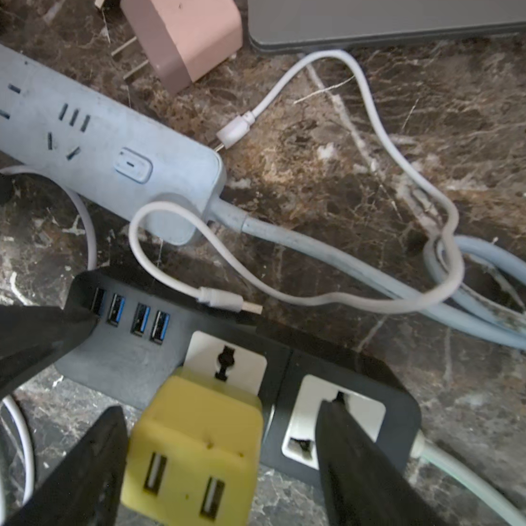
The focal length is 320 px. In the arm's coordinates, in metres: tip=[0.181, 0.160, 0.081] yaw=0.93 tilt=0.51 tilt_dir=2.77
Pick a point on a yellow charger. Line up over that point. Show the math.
Yellow charger: pixel (192, 450)
Where the gripper would land: (239, 369)
Gap right in the picture: about -0.009 m
Gap up in the picture: about -0.007 m
Picture right, in the arm's axes = (cos(yaw), sin(yaw)) = (cos(0.93), sin(0.93)) = (0.598, 0.802)
Picture up, in the arm's axes = (-sin(yaw), cos(yaw)) = (-0.802, 0.598)
Move = gap right * picture right + gap up * picture up = -0.009 * (0.598, 0.802) + (-0.007) * (-0.802, 0.598) = (0.000, -0.011) m
Goal = tip + move = (0.181, 0.160) + (0.000, -0.011) = (0.181, 0.149) m
Length of the move = sqrt(0.000^2 + (-0.011)^2) = 0.011 m
Lined up already (within 0.02 m)? 0.011 < 0.02, so yes
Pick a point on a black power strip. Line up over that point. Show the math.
Black power strip: pixel (124, 359)
Where the gripper would land: (239, 369)
Gap right in the picture: about -0.051 m
Gap up in the picture: about 0.000 m
Picture right, in the arm's axes = (cos(yaw), sin(yaw)) = (cos(0.93), sin(0.93)) = (0.598, 0.802)
Picture up, in the arm's axes = (-sin(yaw), cos(yaw)) = (-0.802, 0.598)
Move = gap right * picture right + gap up * picture up = -0.051 * (0.598, 0.802) + 0.000 * (-0.802, 0.598) = (-0.030, -0.041) m
Goal = tip + move = (0.181, 0.160) + (-0.030, -0.041) = (0.151, 0.119) m
Length of the move = sqrt((-0.030)^2 + (-0.041)^2) = 0.051 m
Lined up already (within 0.02 m)? 0.051 >= 0.02, so no
